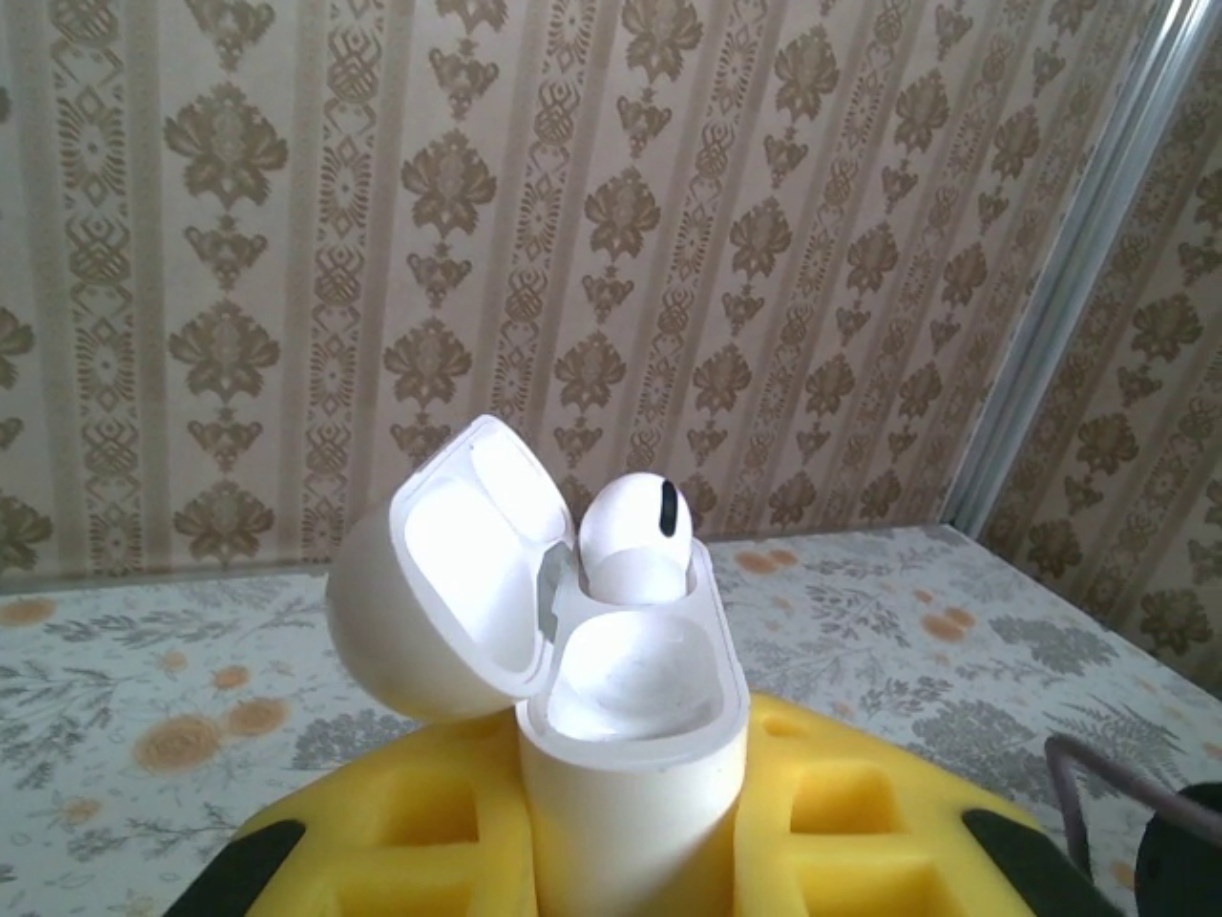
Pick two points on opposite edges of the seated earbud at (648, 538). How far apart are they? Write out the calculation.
True size ≈ 1.4 cm
Opposite edges: (579, 538), (690, 538)
Size in pixels = 690 − 579 = 111 px
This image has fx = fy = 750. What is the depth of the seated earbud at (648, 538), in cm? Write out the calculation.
Depth = focal length × true size / size in pixels = 750 × 1.4 / 111 = 9.5 cm
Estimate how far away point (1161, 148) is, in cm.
77.6
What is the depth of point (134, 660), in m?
0.452
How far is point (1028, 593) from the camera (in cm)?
79.7
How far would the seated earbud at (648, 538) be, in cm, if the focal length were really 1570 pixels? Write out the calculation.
Depth = focal length × true size / size in pixels = 1570 × 1.4 / 111 = 19.8 cm
